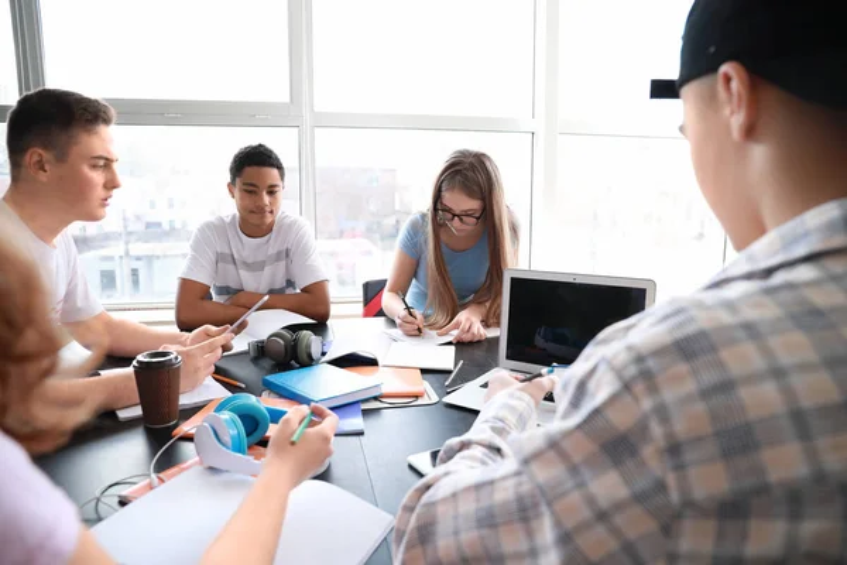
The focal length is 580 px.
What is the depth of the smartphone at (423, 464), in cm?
102.3
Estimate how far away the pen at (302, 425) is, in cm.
90.6
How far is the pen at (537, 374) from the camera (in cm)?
113.1
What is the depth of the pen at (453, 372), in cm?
151.0
